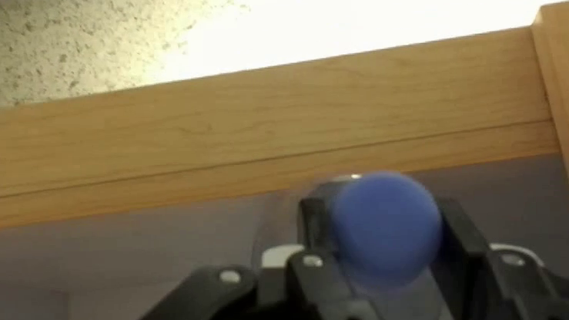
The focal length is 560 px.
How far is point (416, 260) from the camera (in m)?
0.150
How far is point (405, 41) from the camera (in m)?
0.595
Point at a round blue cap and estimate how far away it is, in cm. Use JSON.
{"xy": [385, 209], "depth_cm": 15.4}
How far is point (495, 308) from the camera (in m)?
0.115
